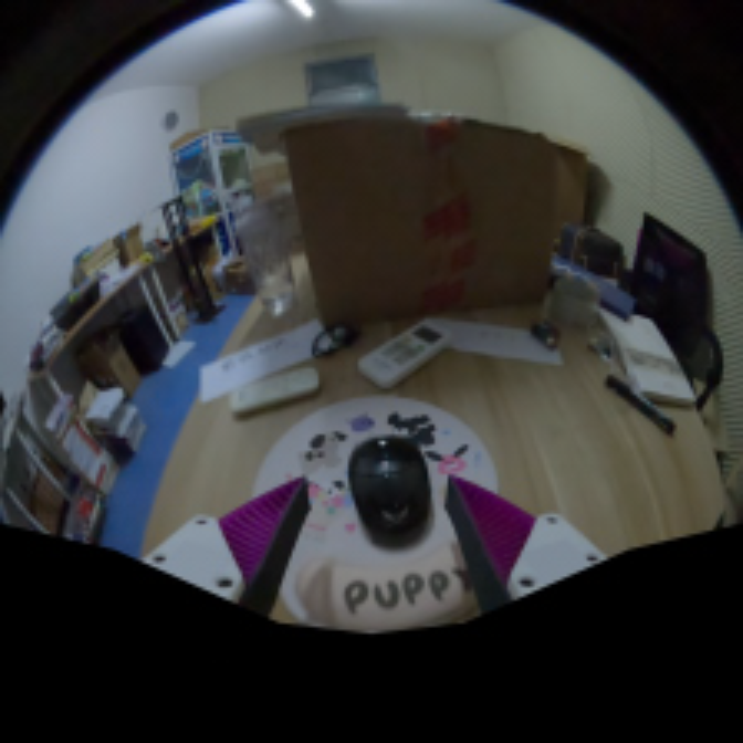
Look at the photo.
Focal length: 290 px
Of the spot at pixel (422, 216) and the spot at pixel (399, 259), the spot at pixel (399, 259) is lower.
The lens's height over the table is 246 millimetres.
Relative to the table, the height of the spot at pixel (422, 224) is 153 millimetres.
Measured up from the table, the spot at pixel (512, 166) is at 247 millimetres.
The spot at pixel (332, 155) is 265 millimetres above the table.
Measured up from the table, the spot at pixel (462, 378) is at 0 millimetres.
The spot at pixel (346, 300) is 50 millimetres above the table.
